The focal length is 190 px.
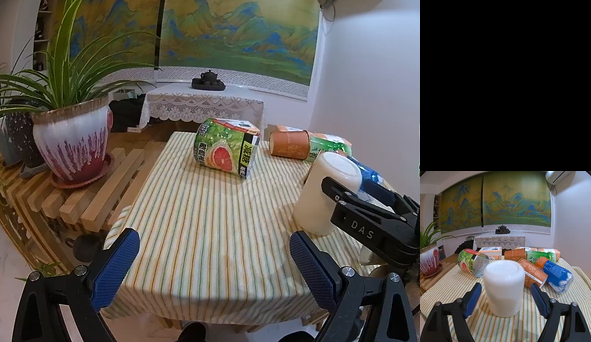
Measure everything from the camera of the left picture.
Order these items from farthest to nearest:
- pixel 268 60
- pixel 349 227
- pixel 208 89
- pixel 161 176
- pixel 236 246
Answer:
1. pixel 268 60
2. pixel 208 89
3. pixel 161 176
4. pixel 236 246
5. pixel 349 227

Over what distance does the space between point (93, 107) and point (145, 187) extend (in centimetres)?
15.5

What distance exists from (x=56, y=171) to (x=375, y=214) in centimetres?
43.9

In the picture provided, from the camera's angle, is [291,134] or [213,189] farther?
[291,134]

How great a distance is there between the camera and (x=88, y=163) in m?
0.278

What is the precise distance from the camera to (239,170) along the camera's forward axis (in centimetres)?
30.3

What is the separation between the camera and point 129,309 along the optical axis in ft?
0.566

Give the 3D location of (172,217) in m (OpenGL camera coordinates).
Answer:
(-0.049, -0.059, -0.235)

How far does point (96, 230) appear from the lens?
242mm

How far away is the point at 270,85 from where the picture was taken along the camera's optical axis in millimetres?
1613

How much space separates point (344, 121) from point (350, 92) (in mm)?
245

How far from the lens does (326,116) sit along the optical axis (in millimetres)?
1442

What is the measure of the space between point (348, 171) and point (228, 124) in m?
0.204

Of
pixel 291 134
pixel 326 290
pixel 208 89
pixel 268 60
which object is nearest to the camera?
pixel 326 290

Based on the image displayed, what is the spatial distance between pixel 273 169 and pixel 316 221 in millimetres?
169

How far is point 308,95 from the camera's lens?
1623 millimetres

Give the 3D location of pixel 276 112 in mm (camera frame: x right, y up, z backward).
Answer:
(661, 584, -1754)

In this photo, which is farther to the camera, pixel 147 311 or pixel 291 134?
pixel 291 134

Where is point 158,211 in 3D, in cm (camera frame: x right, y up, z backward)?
(-6.8, -5.3, -24.1)

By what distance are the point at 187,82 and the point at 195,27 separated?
0.547m

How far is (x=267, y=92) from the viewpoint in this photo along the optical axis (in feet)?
5.412

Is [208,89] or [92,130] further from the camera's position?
[208,89]

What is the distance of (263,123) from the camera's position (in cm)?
107.9
